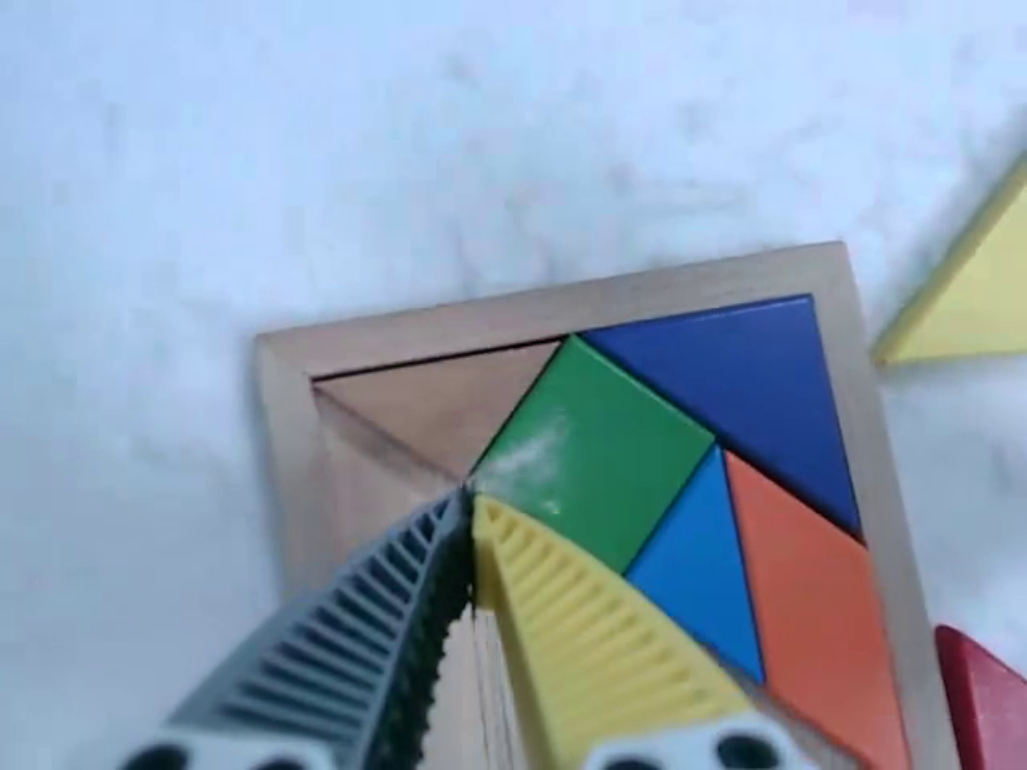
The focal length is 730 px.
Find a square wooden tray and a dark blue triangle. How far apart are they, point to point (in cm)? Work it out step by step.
Square wooden tray: pixel (548, 313), depth ≈ 13.1 cm
Dark blue triangle: pixel (738, 385), depth ≈ 13.1 cm
Gap in the image plane ≈ 3.7 cm
Depth gap = 13.1 - 13.1 = 0.0 cm
Distance = √(gap in the image plane² + depth gap²) = √(3.7² + 0.0²) = 3.7 cm
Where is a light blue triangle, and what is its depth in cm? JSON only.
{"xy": [700, 563], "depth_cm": 12.8}
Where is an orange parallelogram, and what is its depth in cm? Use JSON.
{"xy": [804, 608], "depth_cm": 12.9}
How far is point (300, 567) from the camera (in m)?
0.130
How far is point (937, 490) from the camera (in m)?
0.142
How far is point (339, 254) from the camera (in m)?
0.138
